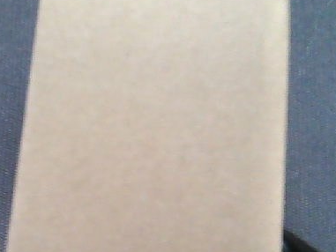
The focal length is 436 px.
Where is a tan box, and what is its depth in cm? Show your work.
Position in the image: (154, 157)
Edge pixels: (20, 152), (284, 160)
Span in pixels = sqrt((284 - 20)^2 + (160 - 152)^2) = 264 px
Actual span ≈ 4.5 cm
Distance from the camera = focal length * actual span / span in pixels = 436 * 4.5 / 264 = 7.4 cm
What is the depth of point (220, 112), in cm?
7.5
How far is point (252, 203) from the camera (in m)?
0.072
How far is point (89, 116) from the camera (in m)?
0.077
